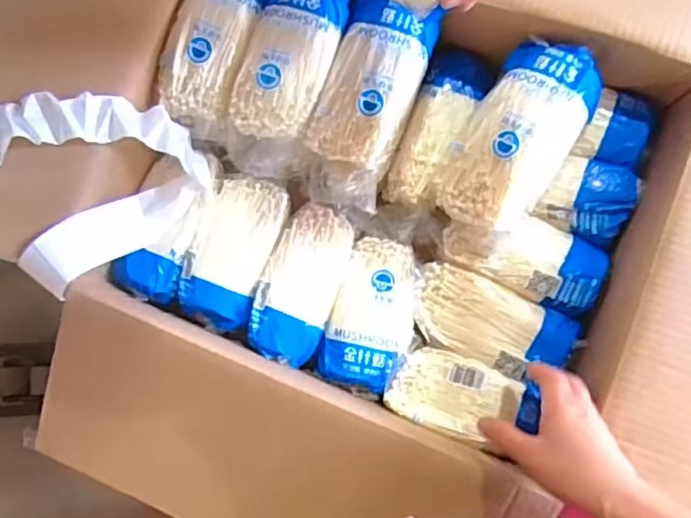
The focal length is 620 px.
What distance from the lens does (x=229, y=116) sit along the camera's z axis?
590 mm

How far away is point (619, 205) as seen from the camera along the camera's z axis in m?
0.608

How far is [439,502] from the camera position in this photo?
0.537m

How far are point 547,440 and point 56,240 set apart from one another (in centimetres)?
44.7

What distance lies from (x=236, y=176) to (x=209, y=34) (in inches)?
5.73

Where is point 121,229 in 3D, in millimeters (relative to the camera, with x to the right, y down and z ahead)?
(-225, -30, 609)

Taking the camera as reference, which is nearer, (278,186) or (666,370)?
(666,370)

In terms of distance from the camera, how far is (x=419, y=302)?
628mm

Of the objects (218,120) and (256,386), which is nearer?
(256,386)

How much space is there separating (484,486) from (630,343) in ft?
0.547

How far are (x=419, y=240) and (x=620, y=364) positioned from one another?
0.233 metres

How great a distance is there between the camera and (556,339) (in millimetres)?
611

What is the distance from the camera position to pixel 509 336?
609mm

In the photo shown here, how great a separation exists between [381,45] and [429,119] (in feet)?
0.333

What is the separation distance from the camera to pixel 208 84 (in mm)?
585

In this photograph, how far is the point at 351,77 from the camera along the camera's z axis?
1.868 ft

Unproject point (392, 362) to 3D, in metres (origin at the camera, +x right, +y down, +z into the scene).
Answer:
(0.044, 0.100, 0.604)

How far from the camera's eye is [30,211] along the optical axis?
56.6 cm

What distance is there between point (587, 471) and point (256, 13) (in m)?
0.473

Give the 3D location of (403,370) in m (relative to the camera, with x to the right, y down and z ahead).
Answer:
(0.057, 0.109, 0.617)
